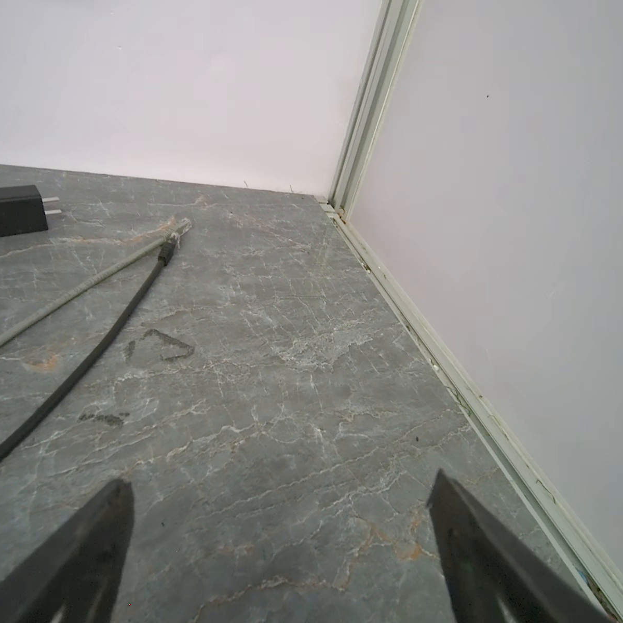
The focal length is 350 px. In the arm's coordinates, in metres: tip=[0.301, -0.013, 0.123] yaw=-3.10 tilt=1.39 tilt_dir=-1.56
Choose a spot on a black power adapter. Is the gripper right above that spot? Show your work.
Black power adapter: at (12, 208)
Spot straight below the gripper: (237, 620)
Gap right in the picture: about -0.232 m
Gap up in the picture: about 0.256 m
Picture right, in the arm's axes = (cos(yaw), sin(yaw)) = (cos(-3.10), sin(-3.10)) = (-0.999, -0.042)
Picture up, in the arm's axes = (-sin(yaw), cos(yaw)) = (0.042, -0.999)
Move = gap right * picture right + gap up * picture up = -0.232 * (-0.999, -0.042) + 0.256 * (0.042, -0.999) = (0.243, -0.246) m
Target = tip + move = (0.301, -0.013) + (0.243, -0.246) = (0.544, -0.259) m
Distance to move = sqrt(0.243^2 + (-0.246)^2) = 0.346 m
Lined up (within 0.02 m)? 0.346 >= 0.02, so no
